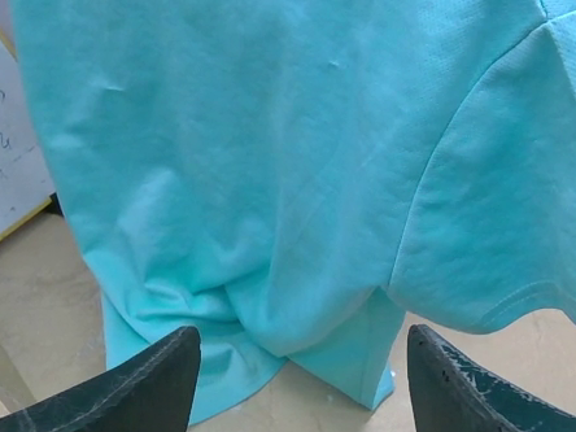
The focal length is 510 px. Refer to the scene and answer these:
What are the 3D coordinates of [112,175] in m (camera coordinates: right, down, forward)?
(-0.156, -0.035, 0.466)

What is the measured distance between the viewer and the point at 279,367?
50.2cm

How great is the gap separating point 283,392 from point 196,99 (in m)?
0.283

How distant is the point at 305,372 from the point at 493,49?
37.9cm

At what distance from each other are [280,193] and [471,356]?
307 millimetres

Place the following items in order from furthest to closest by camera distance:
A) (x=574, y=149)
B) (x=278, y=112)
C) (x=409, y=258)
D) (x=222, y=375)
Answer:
(x=222, y=375) > (x=278, y=112) > (x=409, y=258) > (x=574, y=149)

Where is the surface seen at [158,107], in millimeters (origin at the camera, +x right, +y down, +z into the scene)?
(-103, -86, 420)

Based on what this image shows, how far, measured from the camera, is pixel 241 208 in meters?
0.418

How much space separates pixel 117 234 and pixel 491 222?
1.166 ft

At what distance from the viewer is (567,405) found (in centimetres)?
47.4

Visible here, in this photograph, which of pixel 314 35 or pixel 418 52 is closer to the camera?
pixel 418 52

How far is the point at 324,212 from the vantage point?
31.8 centimetres

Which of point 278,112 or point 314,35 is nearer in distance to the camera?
point 314,35

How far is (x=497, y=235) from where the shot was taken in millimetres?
237

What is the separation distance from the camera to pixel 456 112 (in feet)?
0.712

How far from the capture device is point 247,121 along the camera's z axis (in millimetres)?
363

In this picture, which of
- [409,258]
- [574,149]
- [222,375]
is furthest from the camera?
[222,375]

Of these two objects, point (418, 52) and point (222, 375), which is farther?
point (222, 375)

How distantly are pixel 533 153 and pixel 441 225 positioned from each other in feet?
0.176

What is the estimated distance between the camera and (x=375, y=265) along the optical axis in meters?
0.275

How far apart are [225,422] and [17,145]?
0.422 metres

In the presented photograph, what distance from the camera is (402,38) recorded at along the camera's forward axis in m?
0.227

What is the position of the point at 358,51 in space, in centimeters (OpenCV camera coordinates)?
(3.6, -8.2, 25.6)
